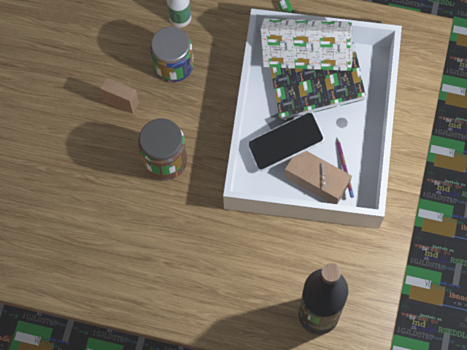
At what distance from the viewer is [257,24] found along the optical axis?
2090 mm

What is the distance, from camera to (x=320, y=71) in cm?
203.1

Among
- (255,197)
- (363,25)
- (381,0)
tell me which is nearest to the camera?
(255,197)

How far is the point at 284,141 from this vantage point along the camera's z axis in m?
1.984

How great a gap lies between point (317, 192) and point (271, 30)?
1.063 ft

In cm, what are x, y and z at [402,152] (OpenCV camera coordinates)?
(33.2, -4.5, 202.5)

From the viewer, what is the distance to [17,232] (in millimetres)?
1976

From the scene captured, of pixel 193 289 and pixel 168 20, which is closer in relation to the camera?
pixel 193 289

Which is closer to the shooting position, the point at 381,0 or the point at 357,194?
the point at 357,194

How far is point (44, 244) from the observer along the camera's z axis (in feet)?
6.454

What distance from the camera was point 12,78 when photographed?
2.091 m

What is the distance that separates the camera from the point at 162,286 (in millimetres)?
1936

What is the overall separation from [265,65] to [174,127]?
0.777ft

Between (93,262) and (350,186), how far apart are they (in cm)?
51.2

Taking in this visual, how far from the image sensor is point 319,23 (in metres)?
1.967

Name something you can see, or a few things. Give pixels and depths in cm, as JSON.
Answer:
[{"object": "bottle", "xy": [322, 300], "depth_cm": 170.4}]

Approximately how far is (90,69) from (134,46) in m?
0.102

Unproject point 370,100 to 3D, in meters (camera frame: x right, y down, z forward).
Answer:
(0.274, -0.150, 2.062)
